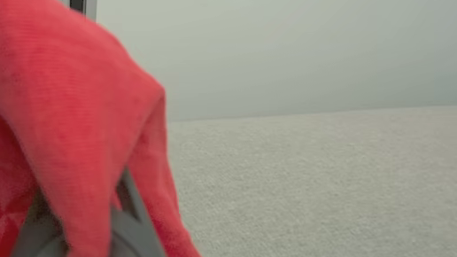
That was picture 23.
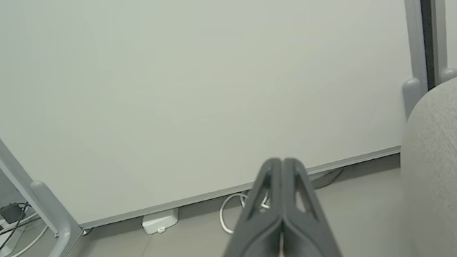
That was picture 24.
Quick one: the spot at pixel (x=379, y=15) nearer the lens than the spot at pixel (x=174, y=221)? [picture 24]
yes

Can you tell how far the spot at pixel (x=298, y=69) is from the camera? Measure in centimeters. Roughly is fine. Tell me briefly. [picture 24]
Somewhere near 70 centimeters.

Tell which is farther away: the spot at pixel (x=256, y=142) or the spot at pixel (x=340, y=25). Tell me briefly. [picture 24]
The more distant is the spot at pixel (x=256, y=142).

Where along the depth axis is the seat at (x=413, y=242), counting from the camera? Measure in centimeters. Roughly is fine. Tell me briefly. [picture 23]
About 39 centimeters from the camera.

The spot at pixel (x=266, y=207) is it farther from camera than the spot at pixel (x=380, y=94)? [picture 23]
no

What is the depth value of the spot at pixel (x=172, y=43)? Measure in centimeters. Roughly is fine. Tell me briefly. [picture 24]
Roughly 72 centimeters.

